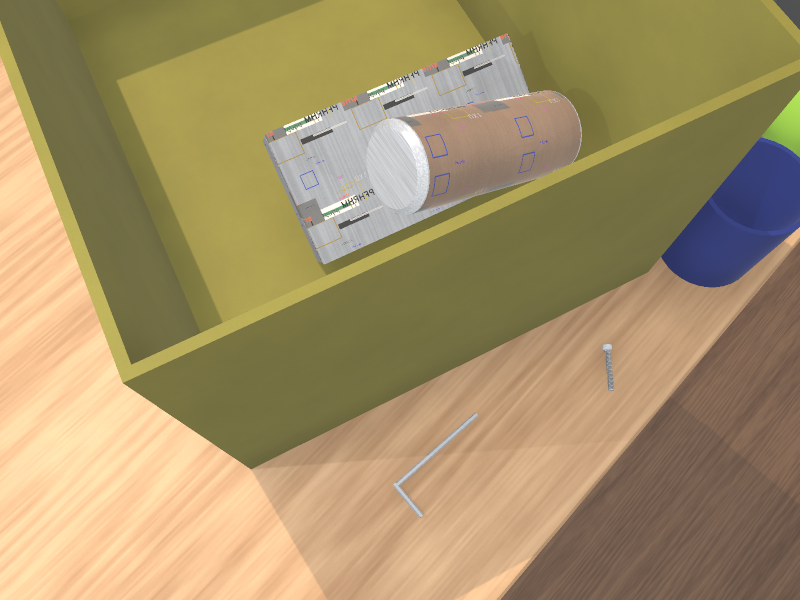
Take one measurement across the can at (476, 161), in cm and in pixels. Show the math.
Actual size ≈ 5.0 cm
Edge pixels: (465, 105), (483, 193)
Size in the image = √((483 − 465)² + (193 − 105)²) = 90 px
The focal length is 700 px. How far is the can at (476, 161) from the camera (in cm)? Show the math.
Distance = focal length × actual size / size in the image = 700 × 5.0 / 90 = 38.9 cm
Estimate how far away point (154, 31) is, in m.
0.56
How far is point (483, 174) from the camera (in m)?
0.39
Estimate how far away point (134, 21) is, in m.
0.57
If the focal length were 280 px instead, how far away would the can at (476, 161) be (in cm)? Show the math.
Distance = focal length × actual size / size in the image = 280 × 5.0 / 90 = 15.6 cm
